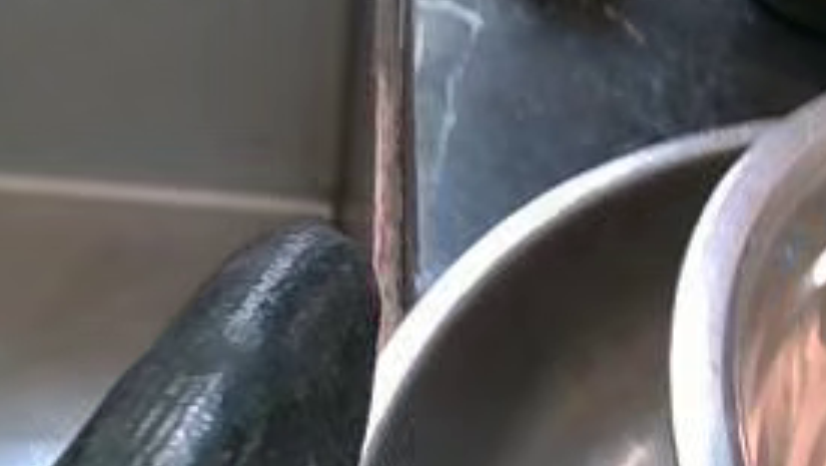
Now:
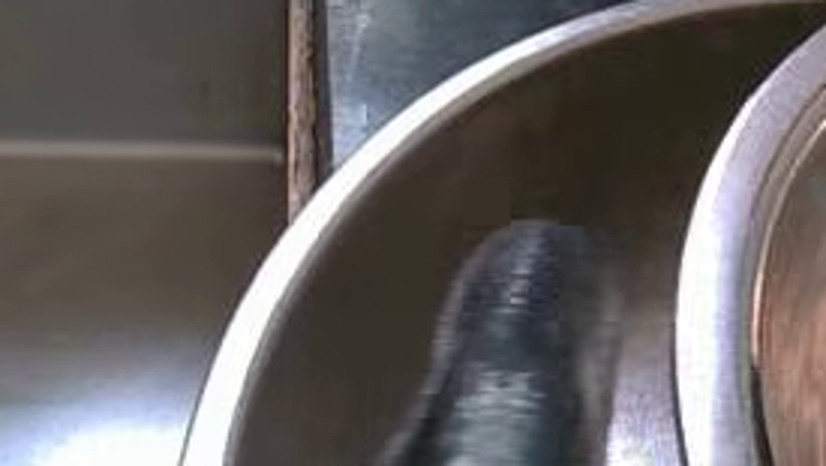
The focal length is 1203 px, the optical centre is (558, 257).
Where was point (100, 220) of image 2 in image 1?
[150, 263]
